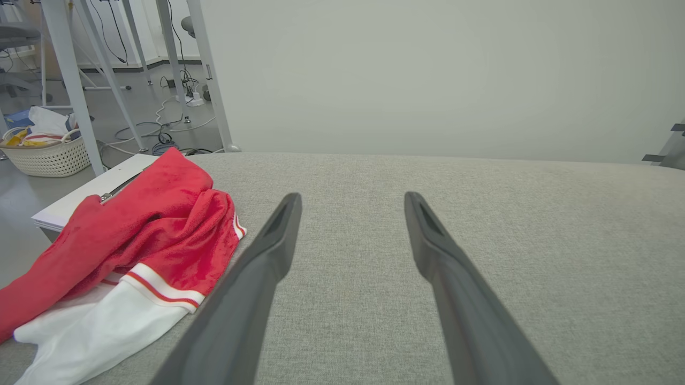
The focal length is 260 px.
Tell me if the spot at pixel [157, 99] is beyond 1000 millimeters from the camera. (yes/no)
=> Yes.
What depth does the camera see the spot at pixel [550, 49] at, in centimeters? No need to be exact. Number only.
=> 53
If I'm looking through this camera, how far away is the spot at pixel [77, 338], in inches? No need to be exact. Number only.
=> 7
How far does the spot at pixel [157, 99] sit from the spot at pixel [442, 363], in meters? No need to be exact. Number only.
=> 2.26
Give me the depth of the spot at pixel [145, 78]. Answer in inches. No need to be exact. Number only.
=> 86
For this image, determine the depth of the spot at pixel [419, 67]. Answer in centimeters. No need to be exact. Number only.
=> 57
